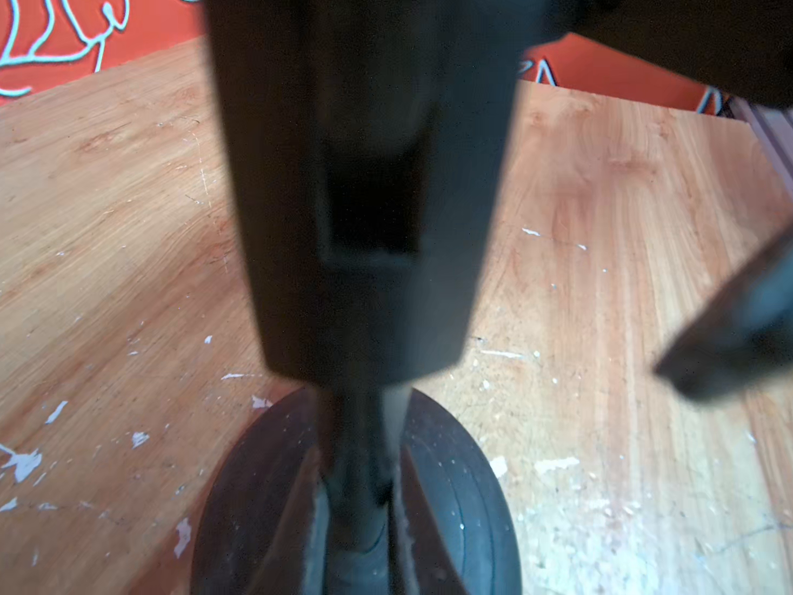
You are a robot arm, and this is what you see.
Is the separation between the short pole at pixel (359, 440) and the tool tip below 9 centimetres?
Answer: Yes.
